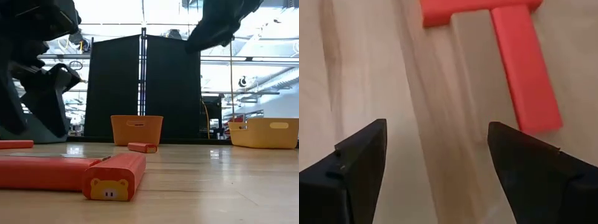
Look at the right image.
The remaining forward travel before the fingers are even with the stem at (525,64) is 1.5 in.
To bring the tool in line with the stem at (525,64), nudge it right.
